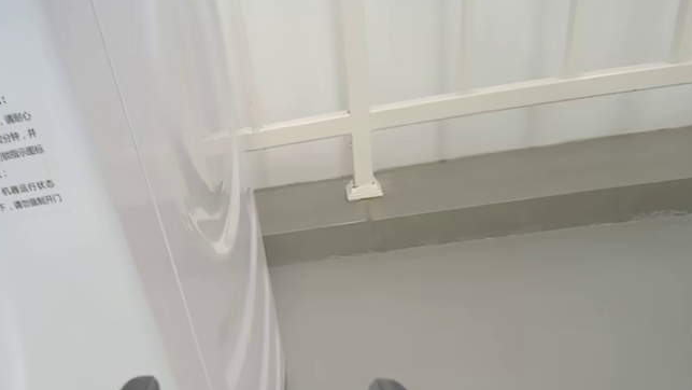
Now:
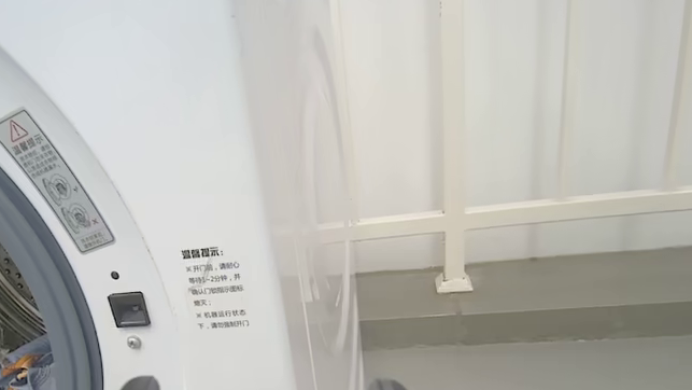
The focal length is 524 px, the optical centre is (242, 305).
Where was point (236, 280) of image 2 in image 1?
[31, 138]
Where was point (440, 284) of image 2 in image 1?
[350, 192]
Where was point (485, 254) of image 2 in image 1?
[395, 159]
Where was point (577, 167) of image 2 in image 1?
[481, 58]
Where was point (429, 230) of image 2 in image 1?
[335, 132]
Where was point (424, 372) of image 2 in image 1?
[339, 285]
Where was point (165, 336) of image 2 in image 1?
out of view
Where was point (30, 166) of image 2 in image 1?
out of view
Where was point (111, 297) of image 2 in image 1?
out of view
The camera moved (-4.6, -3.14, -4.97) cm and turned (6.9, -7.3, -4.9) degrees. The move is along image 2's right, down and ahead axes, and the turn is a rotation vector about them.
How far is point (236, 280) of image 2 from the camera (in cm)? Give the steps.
In image 1: (31, 138)
Lens distortion: small
Corrected for the turn = (31, 138) rotated by (-6.9, 7.3, 4.9) degrees = (122, 197)
Parallax in x = 122 − 236 = -114 px
Pixels from centre = 122 − 242 = -120 px
Depth = (focal length × move right − pixels from centre × move ahead) / parallax = (524 × (-4.6) − (-120) × (-4.97)) / (-114) = (-2410.4 − 596.4) / (-114) = -3006.8 / (-114) = 26.4 cm
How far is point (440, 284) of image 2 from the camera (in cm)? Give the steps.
In image 1: (350, 192)
Lens distortion: small
Corrected for the turn = (350, 192) rotated by (-6.9, 7.3, 4.9) degrees = (426, 266)
Parallax in y = 266 − 284 = -18 px
Pixels from centre = 266 − 305 = -39 px
Depth = (focal length × move down − pixels from centre × move ahead) / parallax = (524 × (-3.14) − (-39) × (-4.97)) / (-18) = (-1645.36 − 193.83) / (-18) = -1839.19 / (-18) = 102.2 cm
